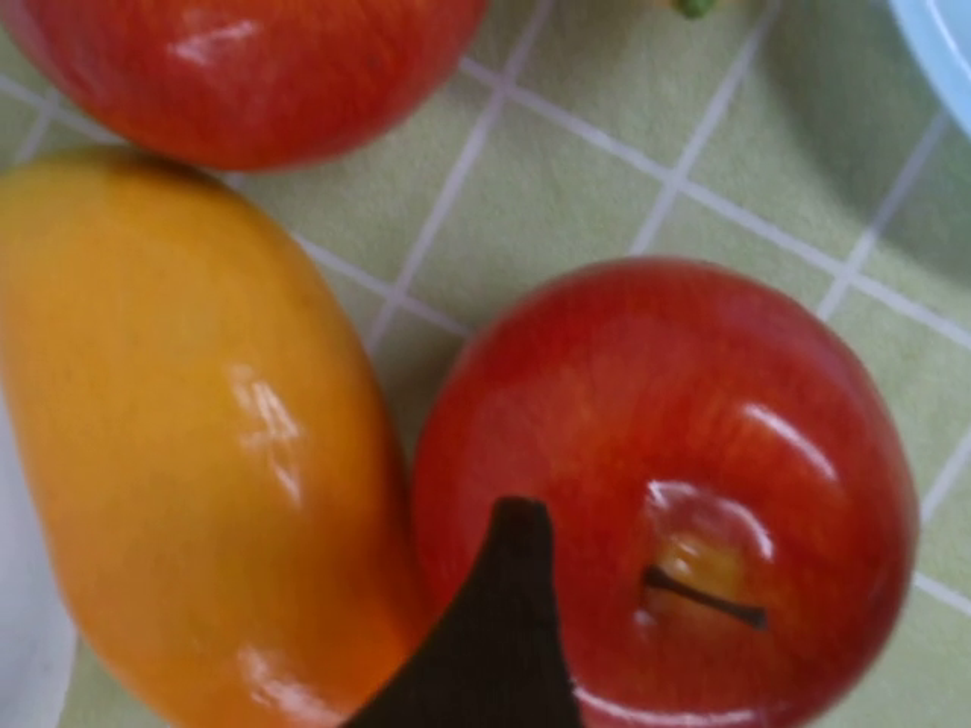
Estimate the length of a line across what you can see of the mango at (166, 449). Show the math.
True size ≈ 5.9 cm
Endpoints: (32, 491), (377, 384)
Apparent size = √((377 - 32)² + (491 - 384)²) = 361 px
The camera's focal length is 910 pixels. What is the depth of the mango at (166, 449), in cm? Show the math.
Depth = focal length × true size / apparent size = 910 × 5.9 / 361 = 14.9 cm
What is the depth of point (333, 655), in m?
0.149
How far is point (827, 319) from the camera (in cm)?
18.7
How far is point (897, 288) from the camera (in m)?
0.185
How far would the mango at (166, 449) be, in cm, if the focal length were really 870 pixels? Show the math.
Depth = focal length × true size / apparent size = 870 × 5.9 / 361 = 14.2 cm
